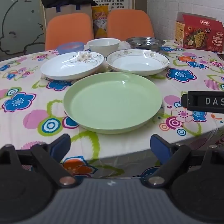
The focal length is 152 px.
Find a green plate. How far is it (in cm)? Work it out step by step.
Pixel: (113, 102)
Opposite edges: (63, 102), (161, 102)
Apparent size = 161 - 63 = 98 px
Physical size ≈ 17.3 cm
Depth = focal length · physical size / apparent size = 152 · 17.3 / 98 = 26.8 cm
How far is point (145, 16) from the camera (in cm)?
104.6
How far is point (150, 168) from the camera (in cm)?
23.1
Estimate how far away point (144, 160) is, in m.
0.212
